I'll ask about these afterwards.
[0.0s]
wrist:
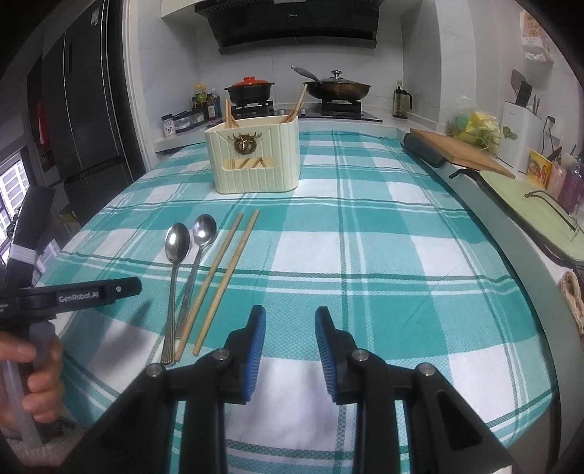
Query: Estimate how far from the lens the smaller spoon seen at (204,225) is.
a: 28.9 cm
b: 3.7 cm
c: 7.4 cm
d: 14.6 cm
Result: a
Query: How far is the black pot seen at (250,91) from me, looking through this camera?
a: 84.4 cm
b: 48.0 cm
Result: a
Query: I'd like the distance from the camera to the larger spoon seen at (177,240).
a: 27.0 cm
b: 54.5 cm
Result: a
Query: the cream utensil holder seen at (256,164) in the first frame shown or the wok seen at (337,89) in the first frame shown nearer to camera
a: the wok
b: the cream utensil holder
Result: b
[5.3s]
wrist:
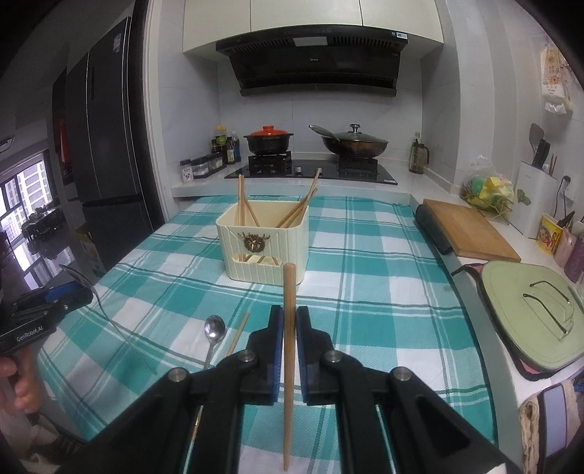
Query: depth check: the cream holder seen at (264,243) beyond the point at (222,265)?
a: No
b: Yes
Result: a
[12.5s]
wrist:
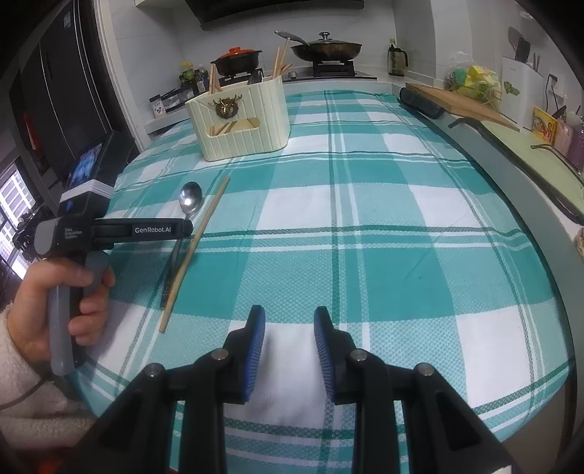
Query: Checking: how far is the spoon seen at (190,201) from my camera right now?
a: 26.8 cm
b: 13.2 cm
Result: a
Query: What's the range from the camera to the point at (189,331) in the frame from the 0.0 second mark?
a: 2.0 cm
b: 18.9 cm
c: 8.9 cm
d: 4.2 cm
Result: b
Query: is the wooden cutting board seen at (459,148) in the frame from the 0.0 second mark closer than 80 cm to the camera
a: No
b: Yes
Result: b
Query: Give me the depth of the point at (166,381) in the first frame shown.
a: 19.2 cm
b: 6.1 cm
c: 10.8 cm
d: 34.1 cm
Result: b
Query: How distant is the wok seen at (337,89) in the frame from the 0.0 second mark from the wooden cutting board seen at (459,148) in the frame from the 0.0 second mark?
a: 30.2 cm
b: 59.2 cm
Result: b
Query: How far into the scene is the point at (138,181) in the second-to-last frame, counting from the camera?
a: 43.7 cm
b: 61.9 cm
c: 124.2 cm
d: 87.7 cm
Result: d
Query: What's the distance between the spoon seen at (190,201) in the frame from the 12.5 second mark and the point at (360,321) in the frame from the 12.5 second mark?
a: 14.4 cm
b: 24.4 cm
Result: b
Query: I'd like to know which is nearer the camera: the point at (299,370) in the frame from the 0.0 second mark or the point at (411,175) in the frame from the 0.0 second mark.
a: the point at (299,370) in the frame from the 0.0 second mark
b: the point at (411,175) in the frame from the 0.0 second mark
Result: a
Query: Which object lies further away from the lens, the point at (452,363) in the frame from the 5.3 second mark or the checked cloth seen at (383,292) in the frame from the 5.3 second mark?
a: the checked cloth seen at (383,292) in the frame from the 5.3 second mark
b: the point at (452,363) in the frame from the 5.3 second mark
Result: a
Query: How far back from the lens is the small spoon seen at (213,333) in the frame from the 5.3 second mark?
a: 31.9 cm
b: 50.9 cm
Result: a
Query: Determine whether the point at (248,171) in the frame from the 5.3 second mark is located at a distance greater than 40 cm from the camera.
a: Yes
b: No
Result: a
